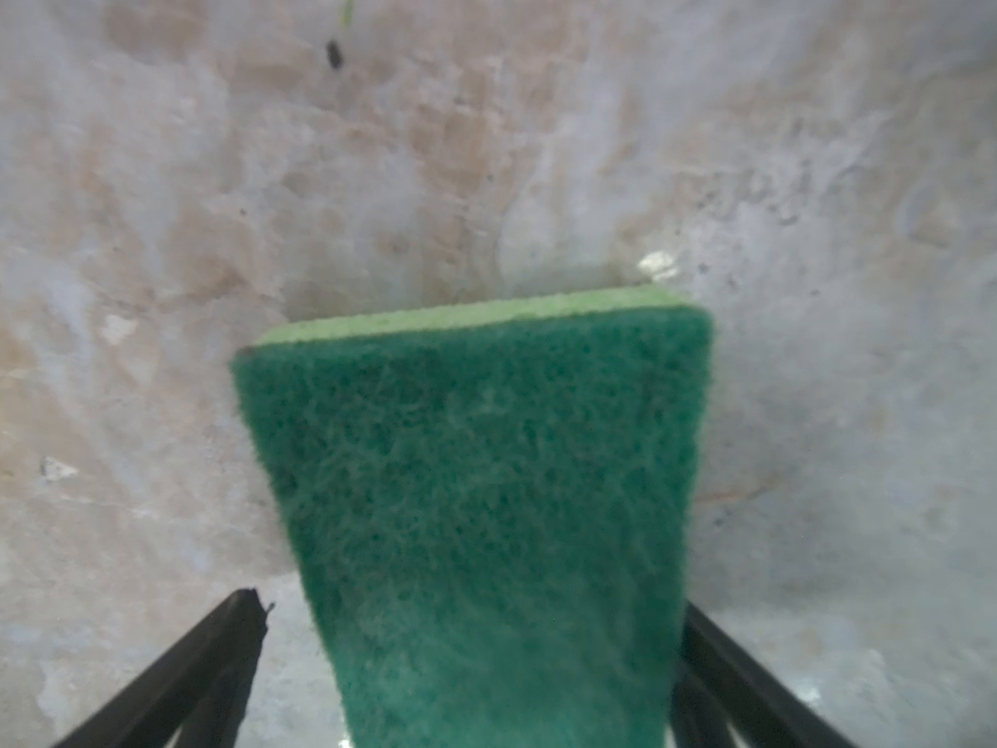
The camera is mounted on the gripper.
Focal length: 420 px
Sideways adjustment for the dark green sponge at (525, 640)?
right by 1.4 cm
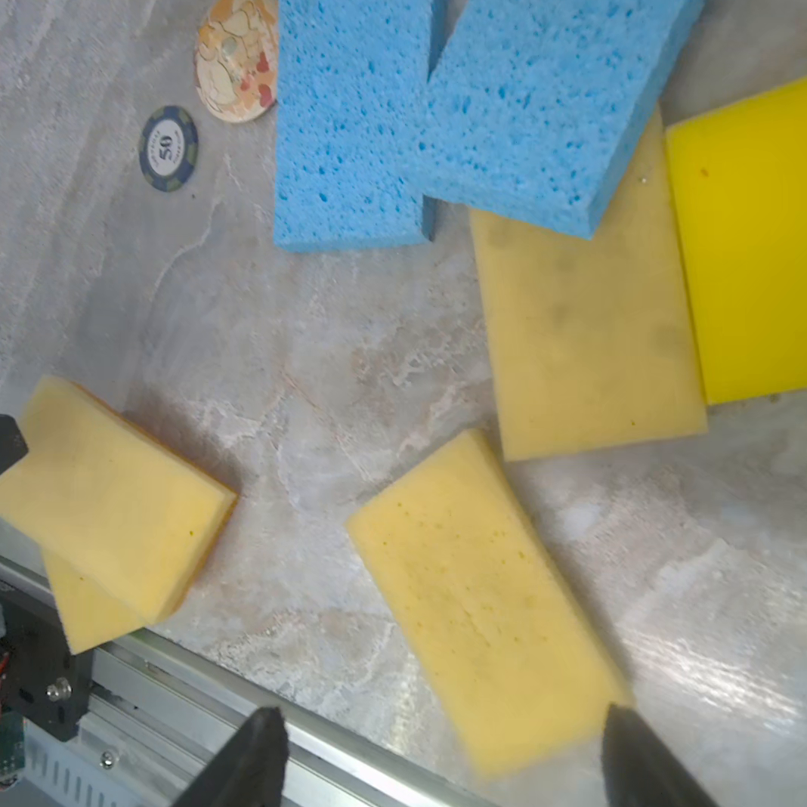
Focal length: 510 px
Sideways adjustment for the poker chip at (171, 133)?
left by 13.8 cm
